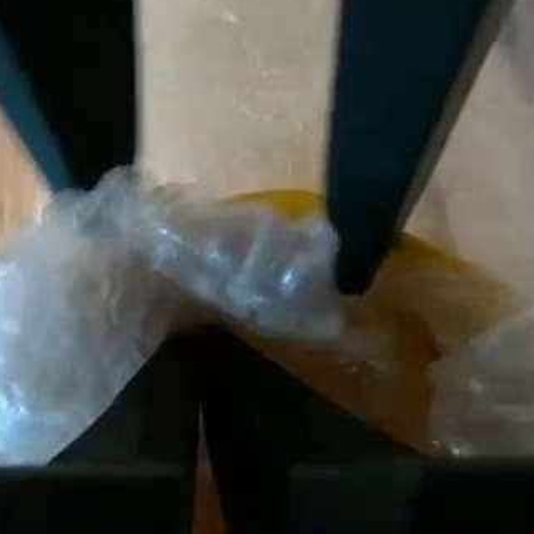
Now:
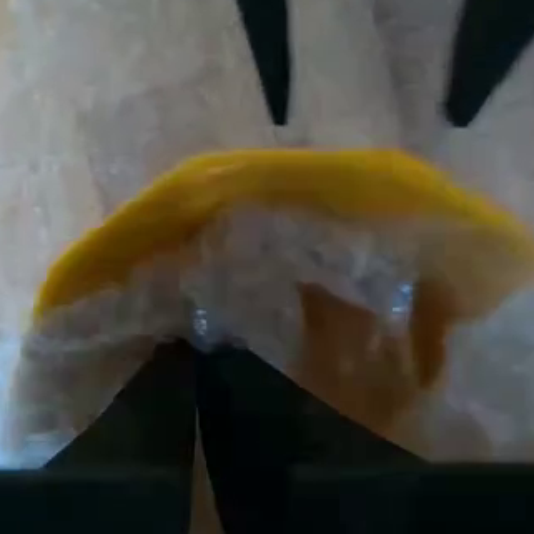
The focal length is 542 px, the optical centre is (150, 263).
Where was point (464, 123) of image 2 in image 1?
moved
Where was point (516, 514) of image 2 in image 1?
on the gripper
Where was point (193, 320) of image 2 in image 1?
moved
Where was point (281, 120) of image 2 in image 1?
moved
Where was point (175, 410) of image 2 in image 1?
on the gripper
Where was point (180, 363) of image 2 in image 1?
on the gripper
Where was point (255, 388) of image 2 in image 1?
on the gripper
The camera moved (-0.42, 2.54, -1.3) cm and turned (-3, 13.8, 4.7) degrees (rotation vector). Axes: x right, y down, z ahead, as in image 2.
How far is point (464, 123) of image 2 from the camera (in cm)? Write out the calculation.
Match in image 1: it moved, so can't triangulate
Depth by eye ~ 11.7 cm
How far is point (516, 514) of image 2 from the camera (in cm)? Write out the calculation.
Match in image 1: it moves with the camera, so can't triangulate
Depth by eye ~ 3.5 cm
